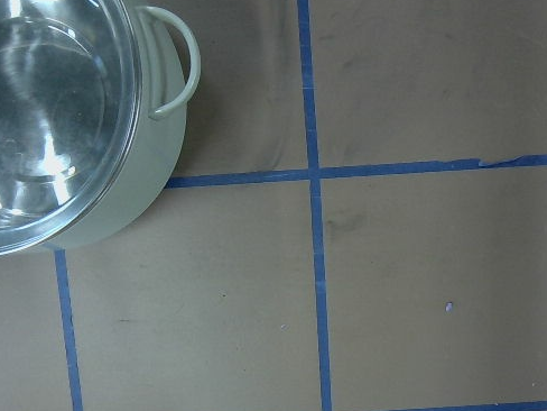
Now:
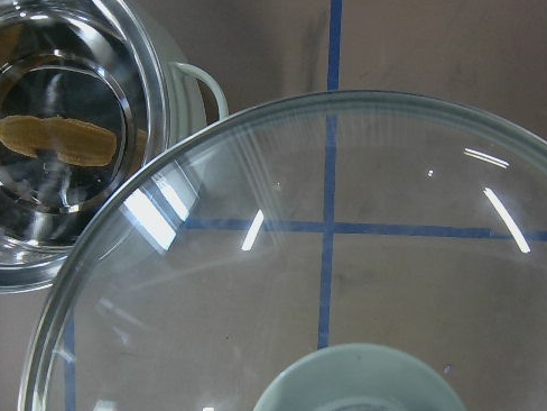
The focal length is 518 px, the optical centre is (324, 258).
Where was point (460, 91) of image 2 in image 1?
[434, 21]
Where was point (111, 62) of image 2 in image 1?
[80, 23]
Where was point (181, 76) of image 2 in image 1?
[150, 22]
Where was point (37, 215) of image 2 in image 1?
[21, 185]
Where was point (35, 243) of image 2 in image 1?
[22, 211]
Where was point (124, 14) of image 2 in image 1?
out of view
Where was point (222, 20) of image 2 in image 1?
out of view
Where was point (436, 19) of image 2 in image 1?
out of view
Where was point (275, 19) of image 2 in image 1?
out of view
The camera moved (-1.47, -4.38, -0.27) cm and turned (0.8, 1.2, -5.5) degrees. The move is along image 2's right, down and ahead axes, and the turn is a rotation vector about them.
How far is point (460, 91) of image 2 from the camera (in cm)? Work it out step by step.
In image 1: (434, 21)
Lens distortion: small
With the camera's turn undone = (434, 21) rotated by (-0.8, -1.2, 5.5) degrees = (444, 42)
Disparity in y = 42 − 91 = -49 px
Pixels from centre = 42 − 258 = -216 px
Depth = (focal length × move down − pixels from centre × move ahead) / disparity = (518 × (-4.38) − (-216) × (-0.27)) / (-49) = (-2268.84 − 58.32) / (-49) = -2327.16 / (-49) = 47.5 cm
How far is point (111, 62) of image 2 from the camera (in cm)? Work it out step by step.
In image 1: (80, 23)
Lens distortion: small
With the camera's turn undone = (80, 23) rotated by (-0.8, -1.2, 5.5) degrees = (92, 7)
Disparity in y = 7 − 62 = -55 px
Pixels from centre = 7 − 258 = -251 px
Depth = (focal length × move down − pixels from centre × move ahead) / disparity = (518 × (-4.38) − (-251) × (-0.27)) / (-55) = (-2268.84 − 67.77) / (-55) = -2336.61 / (-55) = 42.5 cm
